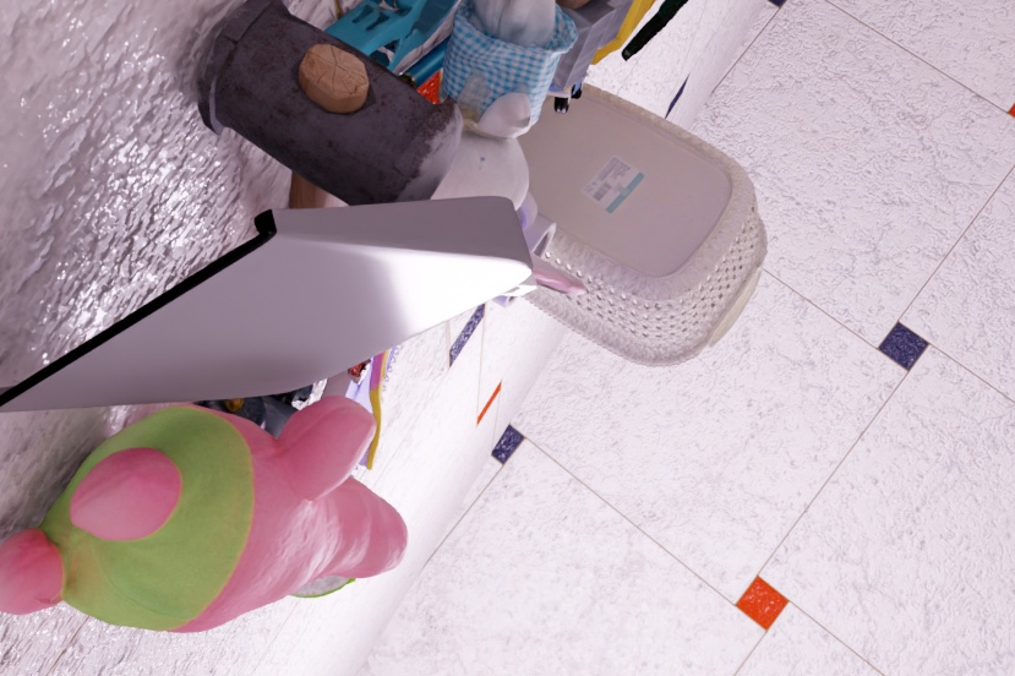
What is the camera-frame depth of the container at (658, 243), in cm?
94.0
